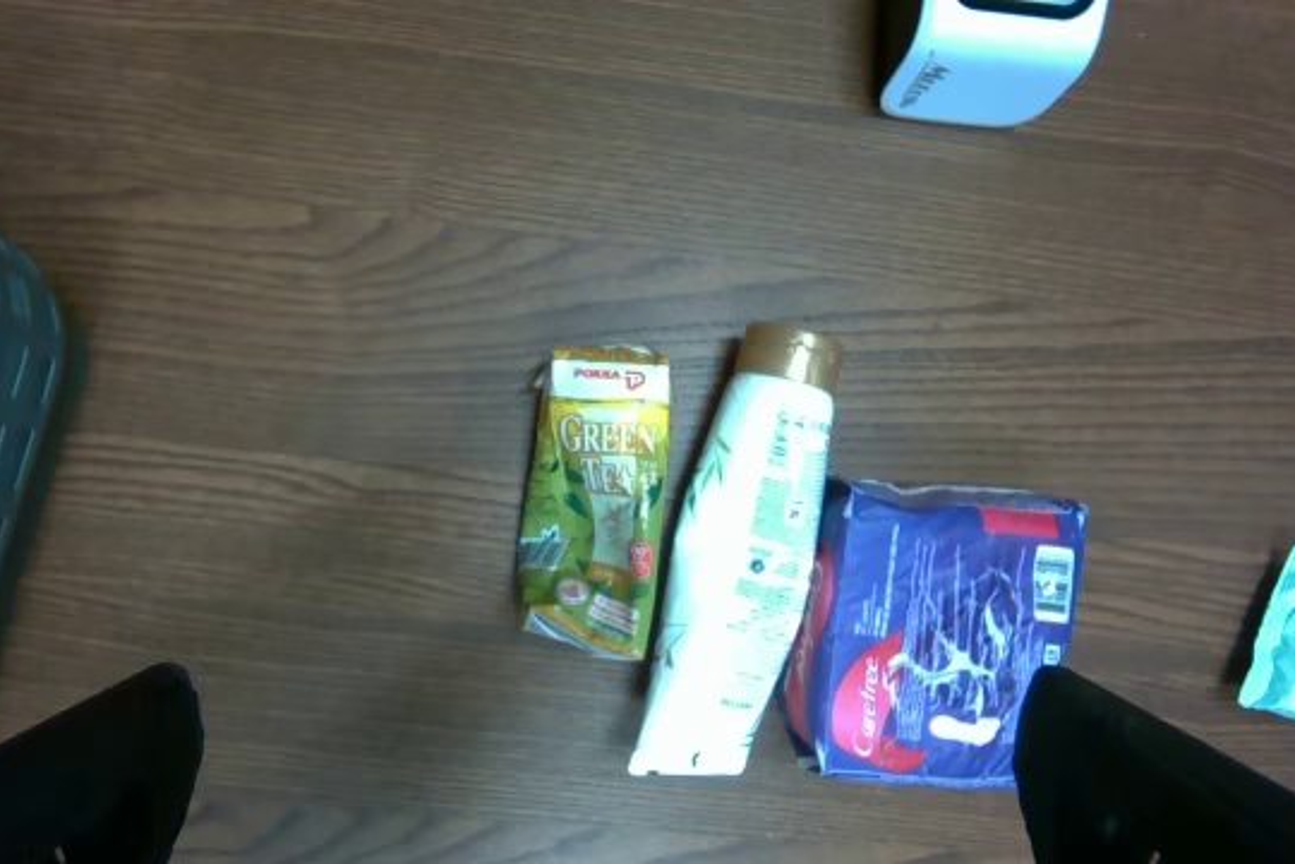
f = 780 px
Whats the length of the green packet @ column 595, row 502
Maybe 129 mm.
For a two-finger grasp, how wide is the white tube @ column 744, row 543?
Close to 62 mm.
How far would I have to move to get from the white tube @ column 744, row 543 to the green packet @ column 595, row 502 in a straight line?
Just about 72 mm.
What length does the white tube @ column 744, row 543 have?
Around 206 mm long.
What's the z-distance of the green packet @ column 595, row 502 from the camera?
Close to 340 mm.
